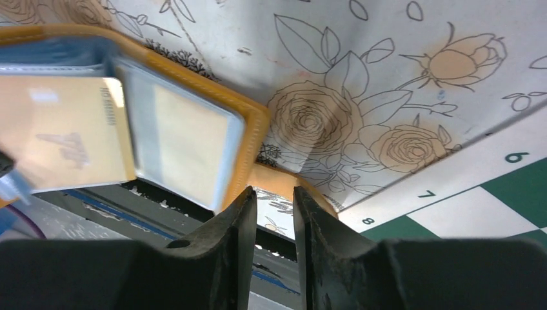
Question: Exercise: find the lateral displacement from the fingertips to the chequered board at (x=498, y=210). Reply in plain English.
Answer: 9.6 centimetres to the right, roughly.

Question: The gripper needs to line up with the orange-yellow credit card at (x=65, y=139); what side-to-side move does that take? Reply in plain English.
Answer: My estimate is 9.7 centimetres to the left.

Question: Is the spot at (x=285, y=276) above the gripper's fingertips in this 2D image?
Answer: No.

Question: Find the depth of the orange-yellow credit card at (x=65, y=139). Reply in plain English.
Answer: About 12.8 centimetres from the camera.

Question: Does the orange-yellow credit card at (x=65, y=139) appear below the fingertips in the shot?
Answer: No.

